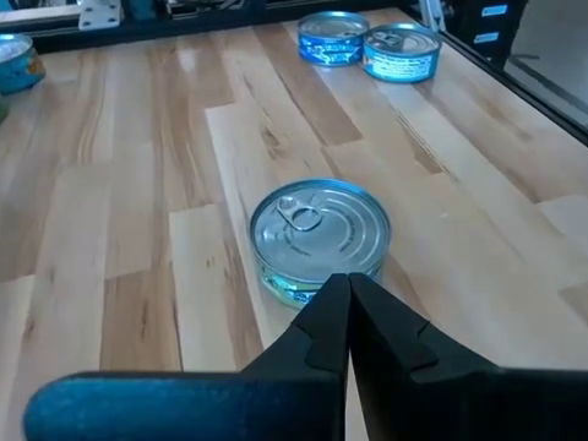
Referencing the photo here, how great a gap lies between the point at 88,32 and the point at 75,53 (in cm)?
3.1

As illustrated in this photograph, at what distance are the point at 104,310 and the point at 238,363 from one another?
0.301 feet

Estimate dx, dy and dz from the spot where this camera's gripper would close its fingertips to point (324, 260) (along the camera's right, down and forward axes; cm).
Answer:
(0.1, 0.3, 11.7)

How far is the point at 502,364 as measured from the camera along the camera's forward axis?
20.7 cm

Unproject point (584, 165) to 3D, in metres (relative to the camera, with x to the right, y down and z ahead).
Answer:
(0.245, -0.046, 0.319)

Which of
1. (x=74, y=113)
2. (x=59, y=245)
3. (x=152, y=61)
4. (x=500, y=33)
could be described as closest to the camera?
(x=59, y=245)

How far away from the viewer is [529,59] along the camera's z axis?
7.784 feet

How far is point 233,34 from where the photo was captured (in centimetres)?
54.0

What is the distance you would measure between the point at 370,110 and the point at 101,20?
1.261 ft

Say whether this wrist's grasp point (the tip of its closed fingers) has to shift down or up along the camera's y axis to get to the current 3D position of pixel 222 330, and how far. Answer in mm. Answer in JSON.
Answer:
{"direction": "down", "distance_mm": 43}

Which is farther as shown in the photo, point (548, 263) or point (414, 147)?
point (414, 147)

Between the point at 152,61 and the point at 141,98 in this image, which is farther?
the point at 152,61

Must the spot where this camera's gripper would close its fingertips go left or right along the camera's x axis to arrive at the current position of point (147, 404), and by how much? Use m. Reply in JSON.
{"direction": "left", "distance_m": 0.029}

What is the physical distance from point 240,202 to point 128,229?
0.08 meters

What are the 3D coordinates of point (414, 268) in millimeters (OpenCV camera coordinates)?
(79, 32, 255)

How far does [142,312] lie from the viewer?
0.24m

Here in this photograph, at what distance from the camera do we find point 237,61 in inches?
18.96

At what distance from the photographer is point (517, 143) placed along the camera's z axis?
0.34m

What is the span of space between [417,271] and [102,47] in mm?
497

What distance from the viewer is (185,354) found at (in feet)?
0.73

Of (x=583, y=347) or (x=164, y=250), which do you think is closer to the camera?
(x=583, y=347)

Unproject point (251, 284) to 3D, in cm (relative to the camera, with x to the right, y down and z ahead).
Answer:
(-2.6, 4.1, 25.3)

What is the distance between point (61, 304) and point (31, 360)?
3.6 cm

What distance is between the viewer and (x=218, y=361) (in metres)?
0.22

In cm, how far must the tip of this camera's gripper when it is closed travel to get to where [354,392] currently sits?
11.7

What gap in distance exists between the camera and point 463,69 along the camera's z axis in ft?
1.47

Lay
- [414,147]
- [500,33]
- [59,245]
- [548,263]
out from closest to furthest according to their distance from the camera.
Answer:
[548,263], [59,245], [414,147], [500,33]
